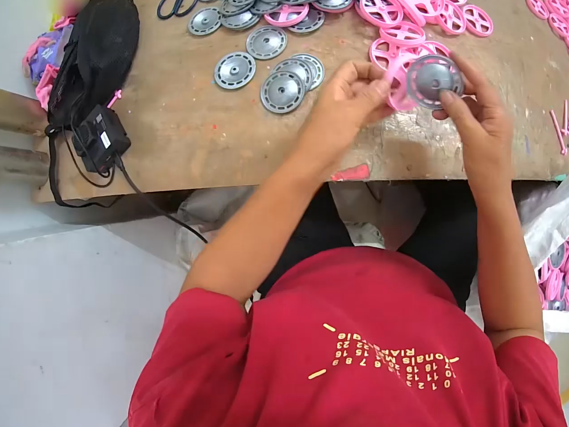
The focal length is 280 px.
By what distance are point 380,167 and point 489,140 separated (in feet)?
0.507

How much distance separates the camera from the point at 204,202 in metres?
0.914

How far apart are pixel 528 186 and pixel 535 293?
0.326 metres

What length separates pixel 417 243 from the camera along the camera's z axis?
59.6cm

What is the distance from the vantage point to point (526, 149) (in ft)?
0.998

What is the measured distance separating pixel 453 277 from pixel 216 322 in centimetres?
58.3

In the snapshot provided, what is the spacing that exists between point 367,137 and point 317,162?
0.131 m

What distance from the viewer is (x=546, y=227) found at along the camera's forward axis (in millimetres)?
255

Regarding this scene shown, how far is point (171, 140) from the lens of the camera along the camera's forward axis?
1.166 feet

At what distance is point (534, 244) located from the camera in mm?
264

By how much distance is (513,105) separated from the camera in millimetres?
304

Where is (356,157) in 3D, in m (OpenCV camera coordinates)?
(0.089, -0.070, 0.334)

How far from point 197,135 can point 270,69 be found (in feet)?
0.434

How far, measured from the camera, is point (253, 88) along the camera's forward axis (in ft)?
1.125

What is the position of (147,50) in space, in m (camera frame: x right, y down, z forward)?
(-0.236, -0.262, 0.356)

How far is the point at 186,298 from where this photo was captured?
28.1 cm

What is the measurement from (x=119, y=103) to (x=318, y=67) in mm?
318

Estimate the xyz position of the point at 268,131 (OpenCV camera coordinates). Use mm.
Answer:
(-23, -104, 343)
